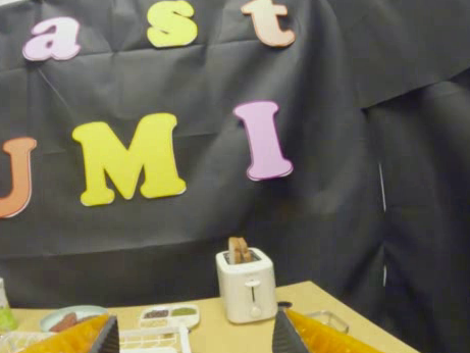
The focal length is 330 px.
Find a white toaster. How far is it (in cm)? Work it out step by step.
Position in the image: (246, 281)
Edge pixels: (219, 289), (275, 281)
Apparent size = sqrt((275 - 219)^2 + (289 - 281)^2) = 57 px
Actual size ≈ 13.2 cm
Distance = focal length * actual size / apparent size = 330 * 13.2 / 57 = 76.4 cm
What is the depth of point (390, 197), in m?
1.05
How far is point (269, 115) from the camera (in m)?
1.12
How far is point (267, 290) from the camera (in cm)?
71.6
